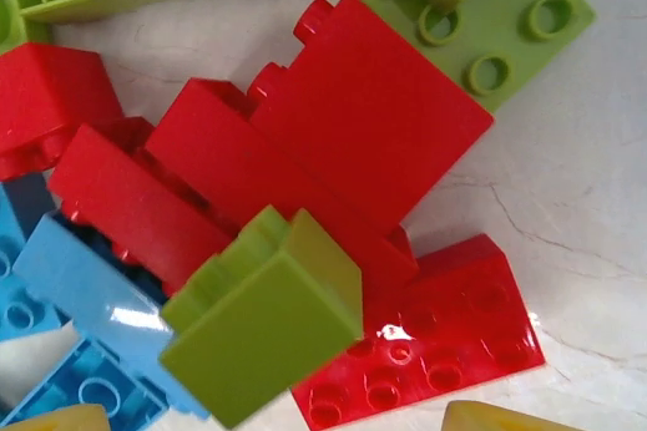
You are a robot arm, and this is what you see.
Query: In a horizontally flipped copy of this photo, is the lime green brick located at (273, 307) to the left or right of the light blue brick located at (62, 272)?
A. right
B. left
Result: B
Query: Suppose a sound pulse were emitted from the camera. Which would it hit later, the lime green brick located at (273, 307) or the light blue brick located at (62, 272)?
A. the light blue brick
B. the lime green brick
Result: A
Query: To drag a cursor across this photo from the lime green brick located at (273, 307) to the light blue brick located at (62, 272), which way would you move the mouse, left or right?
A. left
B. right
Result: A
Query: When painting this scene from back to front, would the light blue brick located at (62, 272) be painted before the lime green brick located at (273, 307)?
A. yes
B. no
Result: A
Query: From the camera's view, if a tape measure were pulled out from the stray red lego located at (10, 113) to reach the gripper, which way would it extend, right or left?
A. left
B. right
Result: B
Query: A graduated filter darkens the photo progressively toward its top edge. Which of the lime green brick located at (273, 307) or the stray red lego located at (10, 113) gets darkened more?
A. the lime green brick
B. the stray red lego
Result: B
